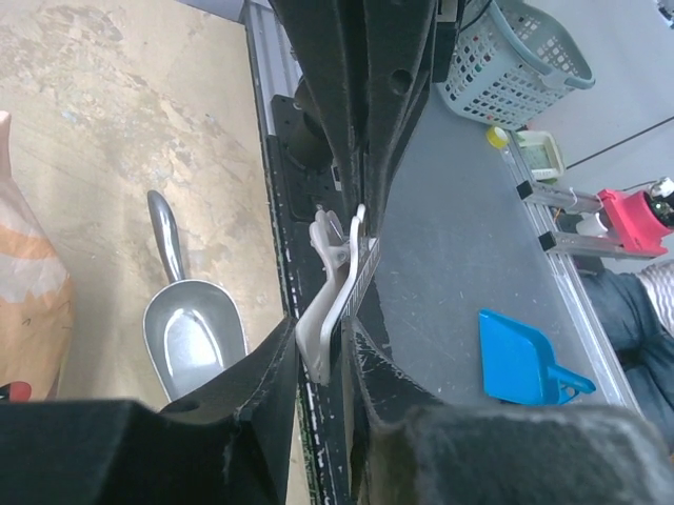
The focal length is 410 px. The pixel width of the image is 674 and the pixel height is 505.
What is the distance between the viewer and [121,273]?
0.37 meters

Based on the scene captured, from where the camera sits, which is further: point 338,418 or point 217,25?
point 217,25

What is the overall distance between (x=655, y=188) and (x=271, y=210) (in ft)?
2.77

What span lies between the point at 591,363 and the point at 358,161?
0.67 meters

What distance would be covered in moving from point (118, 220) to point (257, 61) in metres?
0.32

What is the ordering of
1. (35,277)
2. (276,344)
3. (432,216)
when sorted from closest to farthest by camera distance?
(276,344), (35,277), (432,216)

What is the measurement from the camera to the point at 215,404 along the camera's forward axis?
2.88 inches

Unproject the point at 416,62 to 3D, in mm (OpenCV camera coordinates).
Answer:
(25, -66, 139)

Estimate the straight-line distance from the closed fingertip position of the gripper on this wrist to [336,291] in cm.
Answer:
1.7

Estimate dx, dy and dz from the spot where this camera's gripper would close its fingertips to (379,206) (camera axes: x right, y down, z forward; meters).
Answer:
(0.025, -0.047, 0.038)

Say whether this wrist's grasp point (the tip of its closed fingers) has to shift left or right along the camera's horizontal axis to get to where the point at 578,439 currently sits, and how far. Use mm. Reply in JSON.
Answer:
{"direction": "right", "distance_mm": 27}

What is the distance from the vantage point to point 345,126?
0.16 m

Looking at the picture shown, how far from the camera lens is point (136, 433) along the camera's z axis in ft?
0.11

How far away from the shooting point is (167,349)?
358 mm

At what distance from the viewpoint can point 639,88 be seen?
223.7 cm

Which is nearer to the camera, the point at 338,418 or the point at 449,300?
the point at 338,418

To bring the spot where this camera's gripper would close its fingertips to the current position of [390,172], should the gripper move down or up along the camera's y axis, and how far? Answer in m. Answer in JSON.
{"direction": "up", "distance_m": 0.065}

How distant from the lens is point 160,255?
1.195 ft

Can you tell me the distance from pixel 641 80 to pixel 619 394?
7.573 ft

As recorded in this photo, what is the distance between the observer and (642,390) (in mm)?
856

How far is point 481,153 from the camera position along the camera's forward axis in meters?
0.80

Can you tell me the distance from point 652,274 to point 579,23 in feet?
7.57

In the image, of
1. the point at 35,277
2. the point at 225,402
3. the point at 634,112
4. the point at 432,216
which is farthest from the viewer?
the point at 634,112

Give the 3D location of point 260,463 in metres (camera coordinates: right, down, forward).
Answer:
(-0.012, 0.031, 0.062)

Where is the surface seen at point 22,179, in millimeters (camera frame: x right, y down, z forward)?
(-286, -69, 362)

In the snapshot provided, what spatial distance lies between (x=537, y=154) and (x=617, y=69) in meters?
0.61

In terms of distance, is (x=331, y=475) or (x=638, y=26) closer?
(x=331, y=475)
